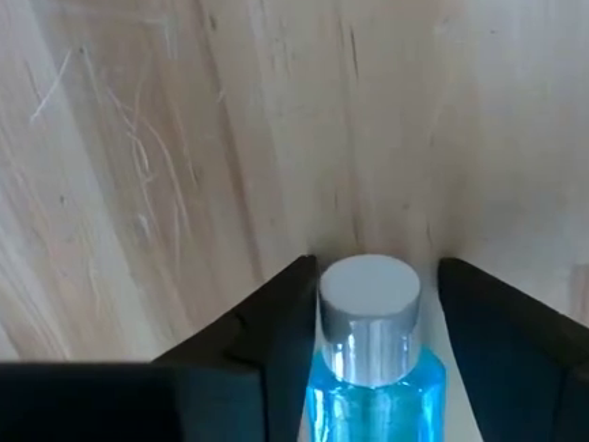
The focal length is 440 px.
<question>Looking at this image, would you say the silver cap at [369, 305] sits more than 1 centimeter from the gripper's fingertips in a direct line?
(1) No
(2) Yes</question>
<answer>(2)</answer>
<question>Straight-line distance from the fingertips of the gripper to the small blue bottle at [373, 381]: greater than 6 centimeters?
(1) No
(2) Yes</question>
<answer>(1)</answer>
